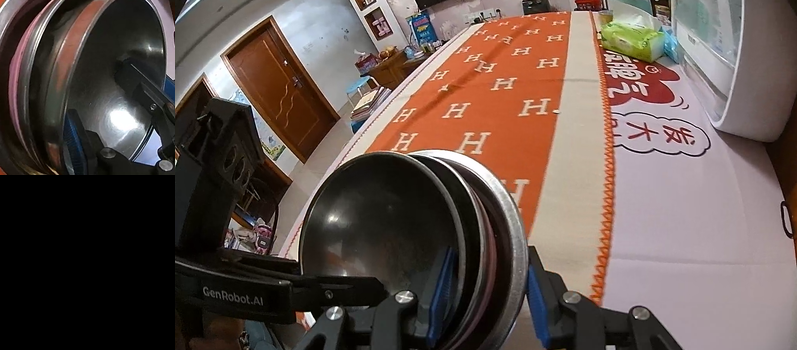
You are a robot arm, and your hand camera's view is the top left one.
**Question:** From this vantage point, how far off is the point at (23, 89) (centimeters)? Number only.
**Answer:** 8.7

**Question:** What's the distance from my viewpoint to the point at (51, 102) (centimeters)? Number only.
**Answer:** 8.7

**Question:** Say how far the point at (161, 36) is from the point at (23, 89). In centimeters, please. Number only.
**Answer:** 10.9

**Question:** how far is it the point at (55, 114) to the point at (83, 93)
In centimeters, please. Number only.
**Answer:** 6.1

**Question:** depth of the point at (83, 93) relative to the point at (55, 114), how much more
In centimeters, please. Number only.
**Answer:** 5.9

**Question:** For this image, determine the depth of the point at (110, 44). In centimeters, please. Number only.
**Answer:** 14.5

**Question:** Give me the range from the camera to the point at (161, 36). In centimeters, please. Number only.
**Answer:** 14.1

